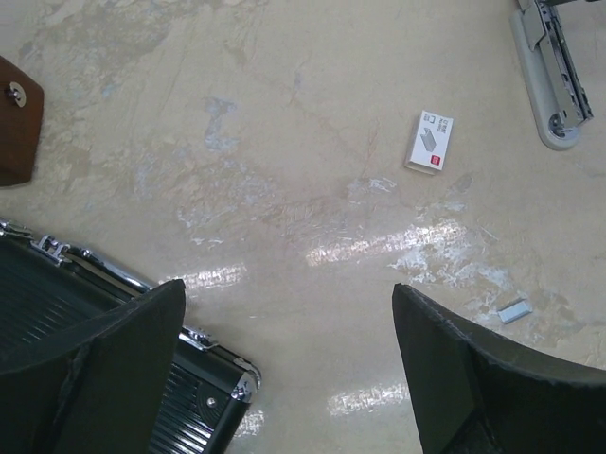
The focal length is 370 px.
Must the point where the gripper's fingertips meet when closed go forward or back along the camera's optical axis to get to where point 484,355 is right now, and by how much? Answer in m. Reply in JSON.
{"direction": "back", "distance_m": 0.070}

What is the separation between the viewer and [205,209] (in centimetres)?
33.8

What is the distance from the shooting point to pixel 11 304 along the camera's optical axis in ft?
0.856

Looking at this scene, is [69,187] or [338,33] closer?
[69,187]

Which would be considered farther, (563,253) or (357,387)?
(563,253)

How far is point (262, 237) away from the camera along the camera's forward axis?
1.095 feet

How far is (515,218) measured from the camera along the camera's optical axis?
1.114 feet

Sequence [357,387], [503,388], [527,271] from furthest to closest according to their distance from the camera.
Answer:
1. [527,271]
2. [357,387]
3. [503,388]

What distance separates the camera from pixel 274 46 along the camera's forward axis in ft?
1.219

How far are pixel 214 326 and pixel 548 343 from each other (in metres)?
0.291

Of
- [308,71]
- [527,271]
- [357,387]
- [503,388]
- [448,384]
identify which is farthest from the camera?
[308,71]

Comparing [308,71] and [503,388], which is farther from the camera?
[308,71]

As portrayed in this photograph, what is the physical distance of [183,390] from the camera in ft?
0.818

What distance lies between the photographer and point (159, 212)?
1.106 feet

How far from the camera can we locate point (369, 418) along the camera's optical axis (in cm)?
30.5

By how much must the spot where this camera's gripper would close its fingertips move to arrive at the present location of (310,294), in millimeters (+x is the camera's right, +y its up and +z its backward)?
(9, -32, -176)

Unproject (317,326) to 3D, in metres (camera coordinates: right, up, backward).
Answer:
(0.007, -0.084, -0.319)

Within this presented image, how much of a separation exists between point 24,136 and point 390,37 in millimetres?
362

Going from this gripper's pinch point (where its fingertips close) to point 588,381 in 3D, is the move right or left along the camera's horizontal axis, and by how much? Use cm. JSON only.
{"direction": "right", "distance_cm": 4.6}

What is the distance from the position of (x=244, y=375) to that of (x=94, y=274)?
15.2 centimetres

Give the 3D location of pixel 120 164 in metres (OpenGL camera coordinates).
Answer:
(-0.178, 0.062, -0.346)

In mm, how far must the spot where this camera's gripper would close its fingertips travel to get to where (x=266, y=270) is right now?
183

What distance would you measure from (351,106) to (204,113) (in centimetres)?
14.3

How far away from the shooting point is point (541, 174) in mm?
348

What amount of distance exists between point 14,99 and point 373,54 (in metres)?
0.333

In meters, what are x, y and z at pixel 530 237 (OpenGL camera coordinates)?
(0.204, -0.007, -0.336)

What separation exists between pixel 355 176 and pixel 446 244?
10.4cm
